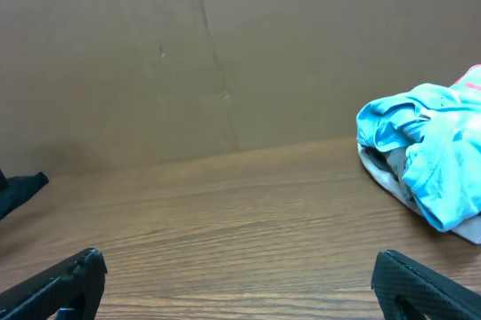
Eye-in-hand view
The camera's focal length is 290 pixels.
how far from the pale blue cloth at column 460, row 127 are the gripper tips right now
12.2 in
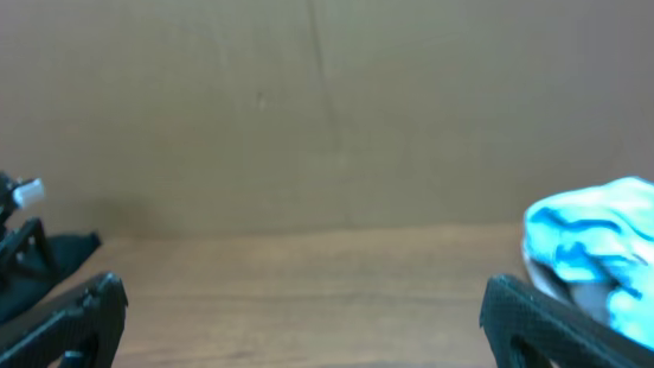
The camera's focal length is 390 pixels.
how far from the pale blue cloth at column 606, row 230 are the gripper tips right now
14.2 in
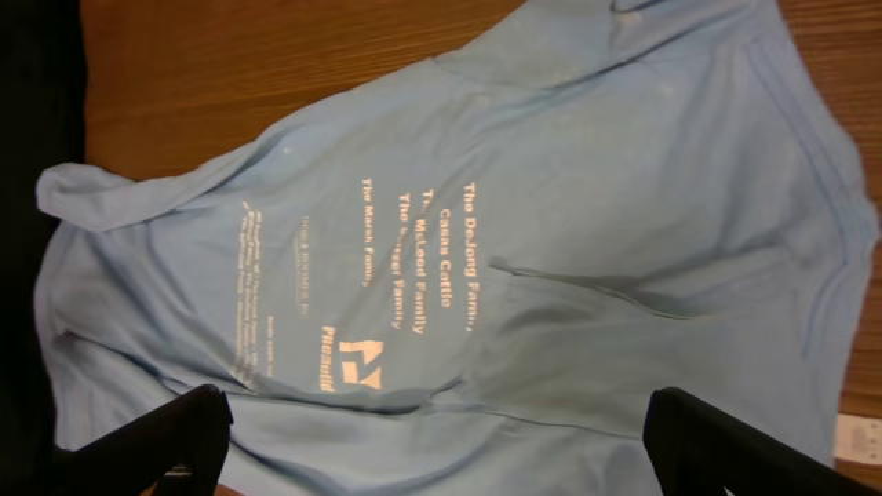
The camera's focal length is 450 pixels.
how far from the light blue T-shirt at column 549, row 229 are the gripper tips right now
9.5 in
